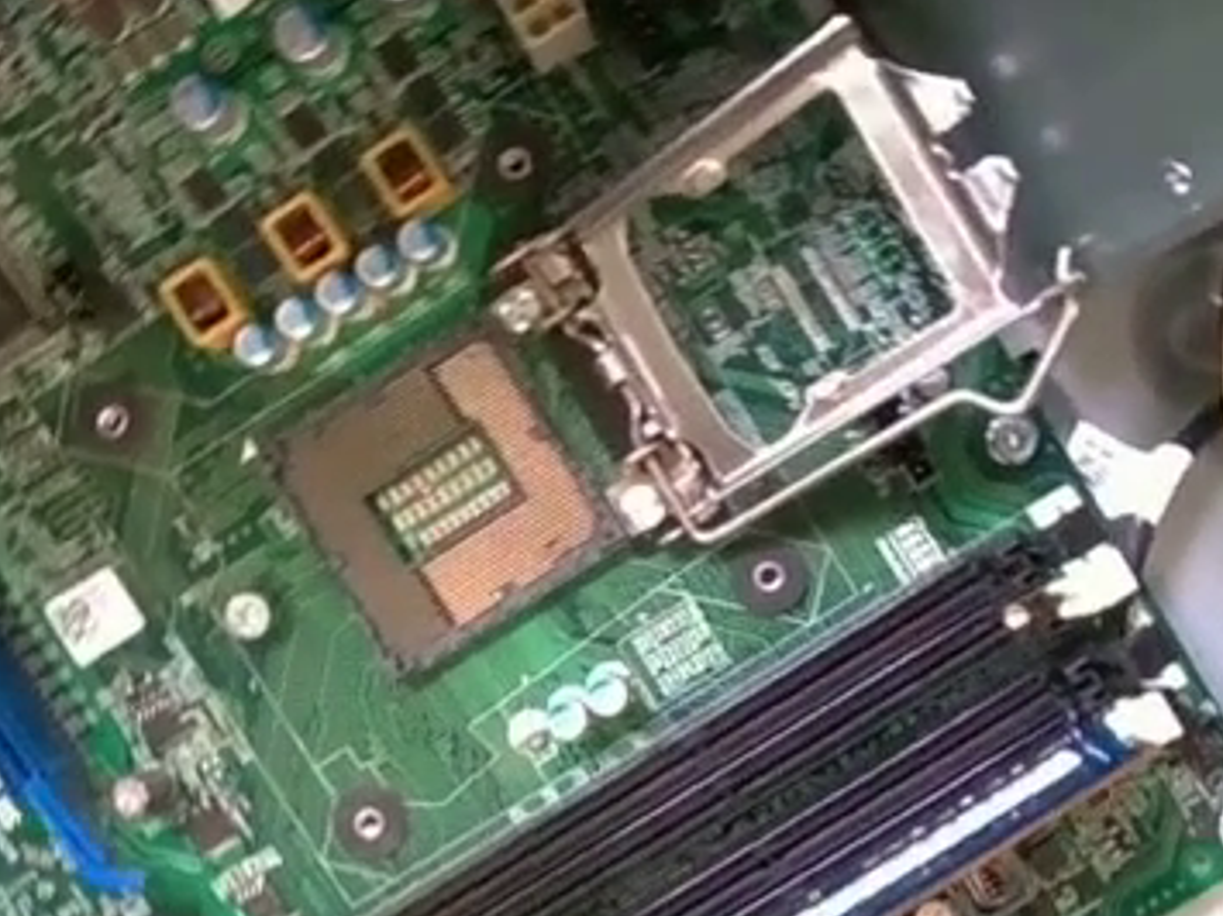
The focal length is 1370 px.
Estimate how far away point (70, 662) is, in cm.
21.6
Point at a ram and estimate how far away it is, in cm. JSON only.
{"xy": [956, 841], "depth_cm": 19.4}
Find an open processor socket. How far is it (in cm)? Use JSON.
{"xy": [439, 494], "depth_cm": 21.3}
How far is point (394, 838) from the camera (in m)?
0.22
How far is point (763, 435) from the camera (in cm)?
21.1
